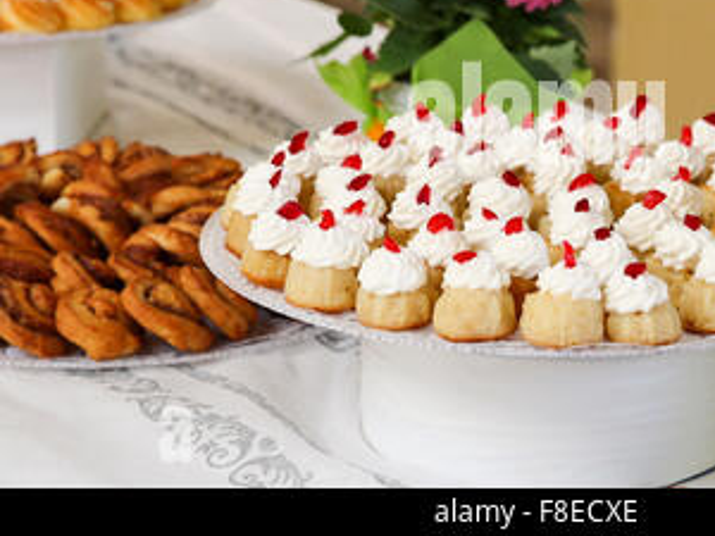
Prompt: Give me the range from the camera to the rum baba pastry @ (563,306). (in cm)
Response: 150 cm

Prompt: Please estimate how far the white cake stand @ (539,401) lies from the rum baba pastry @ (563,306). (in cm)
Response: 8 cm

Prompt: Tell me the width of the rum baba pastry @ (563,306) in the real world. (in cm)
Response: 4 cm

